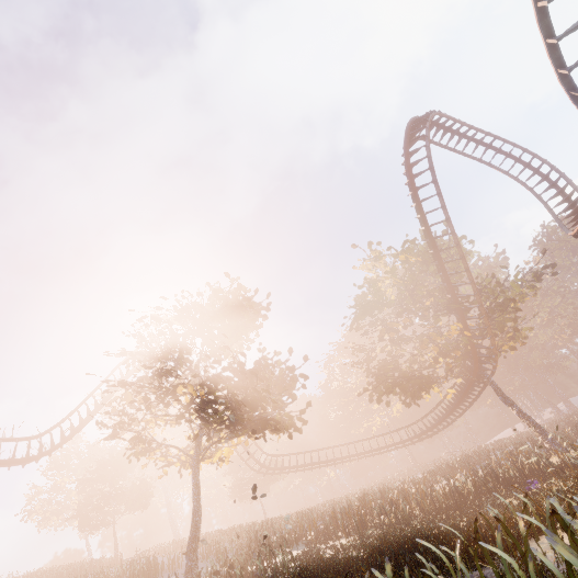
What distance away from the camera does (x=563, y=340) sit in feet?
267

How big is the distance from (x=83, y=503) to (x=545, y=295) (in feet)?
277

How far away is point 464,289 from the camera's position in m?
32.7

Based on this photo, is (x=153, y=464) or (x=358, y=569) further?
(x=153, y=464)

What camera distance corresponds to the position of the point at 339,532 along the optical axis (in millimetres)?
22176

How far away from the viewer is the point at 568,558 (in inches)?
128

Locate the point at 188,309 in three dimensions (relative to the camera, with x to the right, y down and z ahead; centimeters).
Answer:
(-610, 124, 2070)

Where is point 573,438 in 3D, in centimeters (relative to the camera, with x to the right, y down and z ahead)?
(2250, 1186, 2935)

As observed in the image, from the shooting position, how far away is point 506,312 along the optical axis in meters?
27.5

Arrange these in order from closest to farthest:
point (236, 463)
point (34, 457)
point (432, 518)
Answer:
point (432, 518), point (34, 457), point (236, 463)

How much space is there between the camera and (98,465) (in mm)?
44545

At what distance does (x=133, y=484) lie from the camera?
4192 centimetres

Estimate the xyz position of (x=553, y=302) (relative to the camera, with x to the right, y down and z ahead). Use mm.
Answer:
(53425, 2617, 74297)

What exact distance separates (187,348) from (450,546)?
15278 millimetres

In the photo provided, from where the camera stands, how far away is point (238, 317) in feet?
69.8

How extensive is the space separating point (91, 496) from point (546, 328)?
8113cm

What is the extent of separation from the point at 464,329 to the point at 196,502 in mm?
20507

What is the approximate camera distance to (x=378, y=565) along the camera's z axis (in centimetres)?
952

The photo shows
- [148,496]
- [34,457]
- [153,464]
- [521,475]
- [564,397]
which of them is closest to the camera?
[521,475]

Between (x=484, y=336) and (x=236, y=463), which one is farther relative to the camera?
(x=236, y=463)

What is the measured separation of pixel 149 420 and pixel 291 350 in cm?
838

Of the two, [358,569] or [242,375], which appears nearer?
[358,569]

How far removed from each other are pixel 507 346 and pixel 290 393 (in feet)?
71.2
